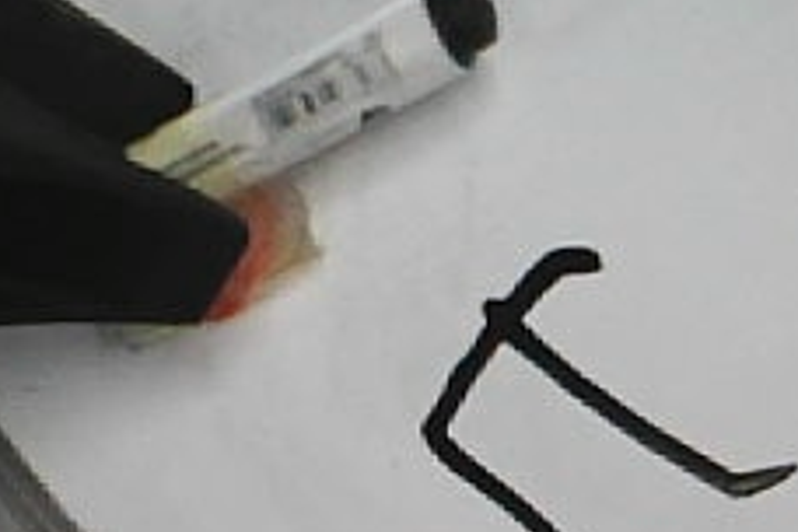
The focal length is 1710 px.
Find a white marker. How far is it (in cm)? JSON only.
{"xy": [425, 43], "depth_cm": 27.8}
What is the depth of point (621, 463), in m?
0.28
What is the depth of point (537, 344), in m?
0.29
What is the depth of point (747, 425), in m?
0.28
